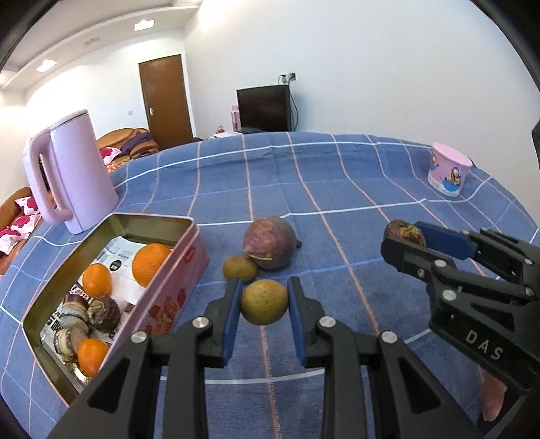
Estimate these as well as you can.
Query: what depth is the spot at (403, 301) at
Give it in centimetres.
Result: I'd estimate 14.5 centimeters.
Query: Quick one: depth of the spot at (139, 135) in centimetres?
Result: About 268.7 centimeters from the camera.
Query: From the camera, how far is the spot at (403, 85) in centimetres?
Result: Roughly 70.6 centimeters from the viewpoint.
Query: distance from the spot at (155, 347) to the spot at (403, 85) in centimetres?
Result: roughly 131.6 centimeters
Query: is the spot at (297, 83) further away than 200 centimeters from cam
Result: No
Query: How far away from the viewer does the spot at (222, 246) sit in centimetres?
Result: The depth is 22.1 centimeters.
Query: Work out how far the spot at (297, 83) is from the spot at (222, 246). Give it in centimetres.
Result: Roughly 164.9 centimeters in a straight line.
